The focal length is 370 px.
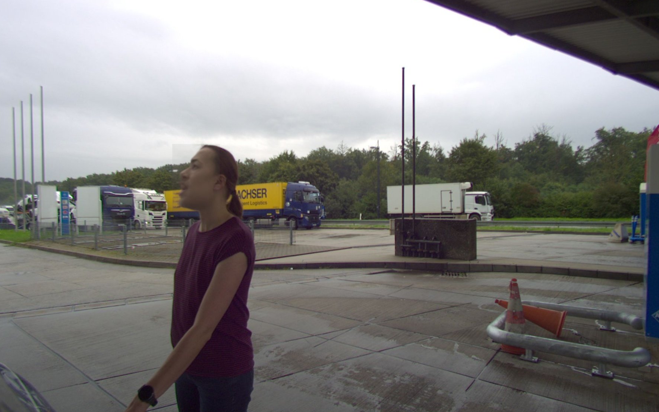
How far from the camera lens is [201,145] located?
1301 mm

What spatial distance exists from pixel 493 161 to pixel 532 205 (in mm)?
6222

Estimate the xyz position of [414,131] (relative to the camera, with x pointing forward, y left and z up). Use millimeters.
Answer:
(10257, -2330, 1990)

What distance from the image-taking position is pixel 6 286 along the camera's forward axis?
25.4ft

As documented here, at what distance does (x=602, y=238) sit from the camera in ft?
62.2

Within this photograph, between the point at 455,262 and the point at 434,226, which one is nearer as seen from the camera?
the point at 455,262

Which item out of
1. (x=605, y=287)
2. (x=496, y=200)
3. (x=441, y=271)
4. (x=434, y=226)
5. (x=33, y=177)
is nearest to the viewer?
(x=605, y=287)

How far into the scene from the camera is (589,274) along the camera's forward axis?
8030 mm

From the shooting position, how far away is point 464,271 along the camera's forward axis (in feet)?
29.7

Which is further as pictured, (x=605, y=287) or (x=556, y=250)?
(x=556, y=250)

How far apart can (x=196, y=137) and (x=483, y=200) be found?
36178 mm

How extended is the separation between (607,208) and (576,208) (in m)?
2.85

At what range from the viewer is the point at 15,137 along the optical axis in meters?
29.5

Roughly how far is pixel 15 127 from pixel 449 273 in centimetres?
3568

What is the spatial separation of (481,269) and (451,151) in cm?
3905

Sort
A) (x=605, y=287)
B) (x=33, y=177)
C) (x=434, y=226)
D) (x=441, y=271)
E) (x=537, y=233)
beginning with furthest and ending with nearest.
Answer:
(x=33, y=177) → (x=537, y=233) → (x=434, y=226) → (x=441, y=271) → (x=605, y=287)

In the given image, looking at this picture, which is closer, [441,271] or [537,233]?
[441,271]

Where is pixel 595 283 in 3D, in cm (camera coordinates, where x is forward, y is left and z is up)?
(724, -510, -145)

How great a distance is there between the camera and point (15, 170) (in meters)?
29.4

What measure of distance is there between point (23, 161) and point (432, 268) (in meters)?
32.2

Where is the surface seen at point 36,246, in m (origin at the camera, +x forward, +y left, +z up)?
(16.57, 13.28, -1.79)

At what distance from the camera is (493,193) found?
40.2 metres

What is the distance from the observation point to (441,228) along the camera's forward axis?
10059mm
